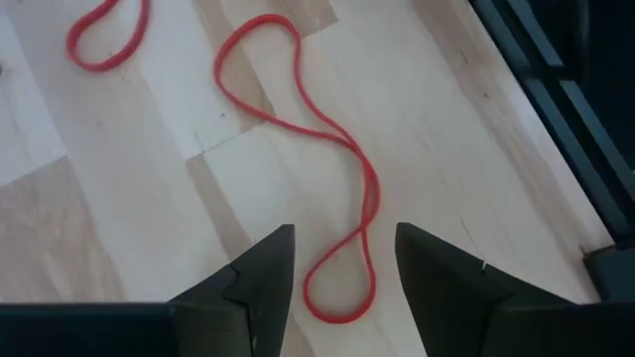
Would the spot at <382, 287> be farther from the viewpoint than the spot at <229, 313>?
yes
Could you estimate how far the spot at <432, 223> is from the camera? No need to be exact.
Maybe 0.13 meters.
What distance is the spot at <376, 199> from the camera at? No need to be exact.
That's 0.13 meters.
